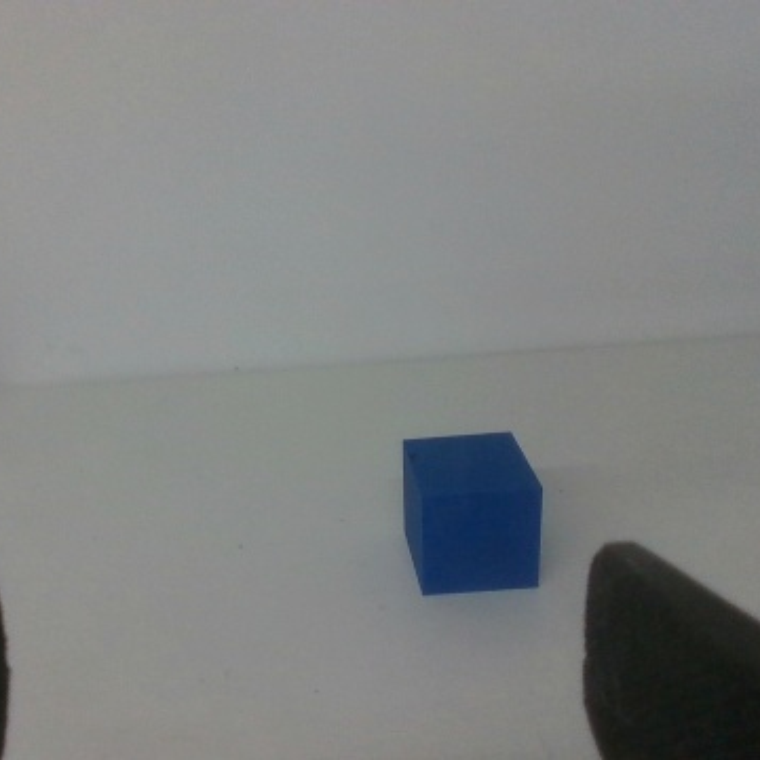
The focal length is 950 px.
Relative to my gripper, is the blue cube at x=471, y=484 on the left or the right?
right
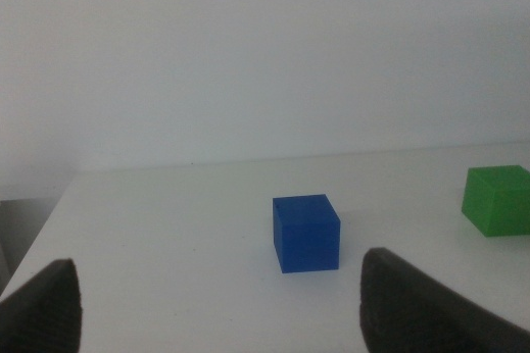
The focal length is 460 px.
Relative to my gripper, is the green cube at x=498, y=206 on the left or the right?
right
